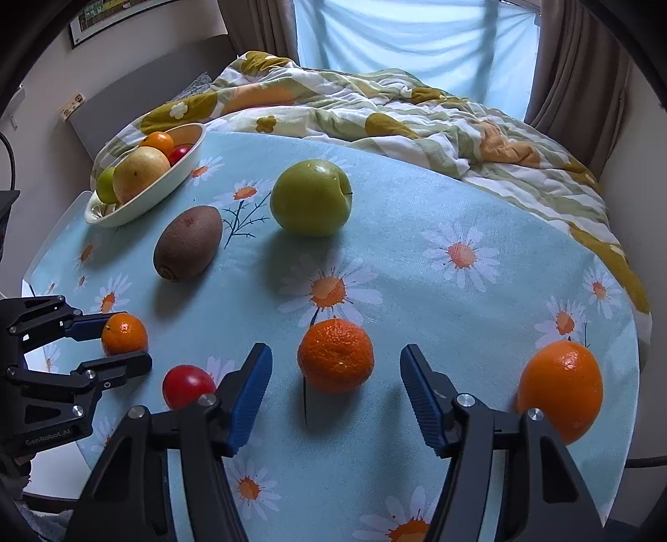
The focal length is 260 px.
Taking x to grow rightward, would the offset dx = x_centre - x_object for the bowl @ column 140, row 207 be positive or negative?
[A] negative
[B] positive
B
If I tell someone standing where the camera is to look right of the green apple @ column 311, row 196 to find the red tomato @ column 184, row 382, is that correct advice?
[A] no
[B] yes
A
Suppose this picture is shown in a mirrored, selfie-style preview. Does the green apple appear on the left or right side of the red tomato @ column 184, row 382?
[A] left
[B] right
A
